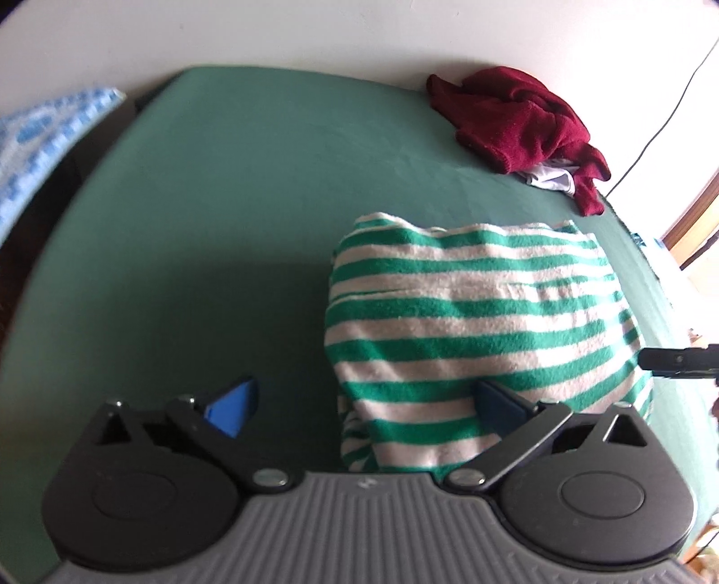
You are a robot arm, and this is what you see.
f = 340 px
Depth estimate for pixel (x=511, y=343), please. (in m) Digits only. 0.151
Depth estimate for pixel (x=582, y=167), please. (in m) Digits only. 0.434
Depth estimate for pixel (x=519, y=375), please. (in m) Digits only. 0.144
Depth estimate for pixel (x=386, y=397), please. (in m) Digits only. 0.136
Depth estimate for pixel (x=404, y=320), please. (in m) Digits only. 0.152
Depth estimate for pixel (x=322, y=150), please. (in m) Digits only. 0.299
